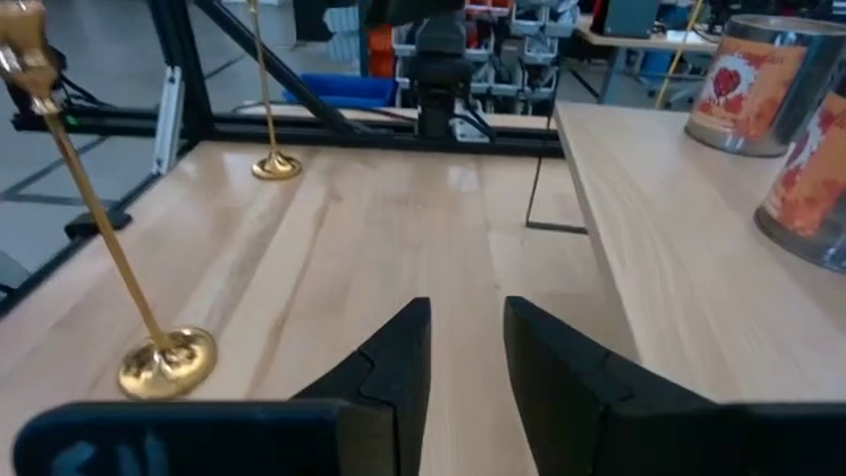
which direction should the robot hand go, and how much, to face the gold candle stick holder seen at [168, 364] straight on
(a) 0.199 m right; 0.138 m down (b) 0.199 m left; 0.138 m down (c) 0.199 m left; 0.138 m up (d) 0.199 m right; 0.138 m up
(b)
how far till the fingertips are even with the gold candle stick holder seen at [168, 364]
(a) 0.082 m (b) 0.325 m (c) 0.164 m
(c)
